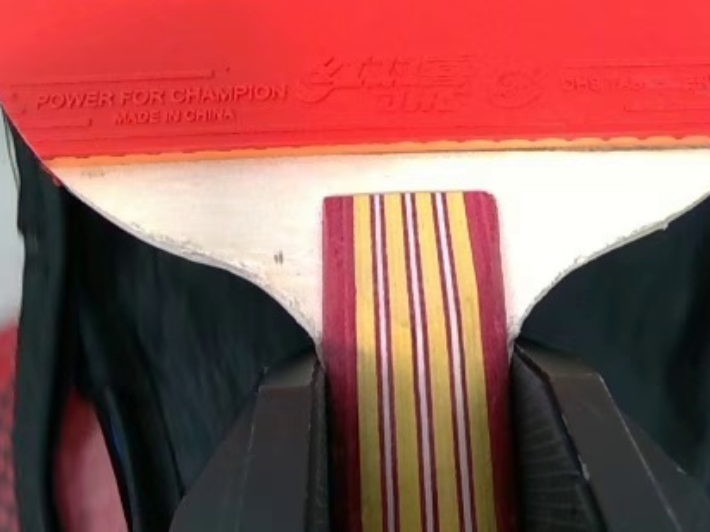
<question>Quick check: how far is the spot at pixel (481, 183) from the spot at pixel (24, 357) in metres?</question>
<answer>Approximately 0.099 m</answer>
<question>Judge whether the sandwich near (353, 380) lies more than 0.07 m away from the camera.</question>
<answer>Not in frame</answer>
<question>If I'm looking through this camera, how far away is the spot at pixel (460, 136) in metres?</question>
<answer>Approximately 0.103 m</answer>
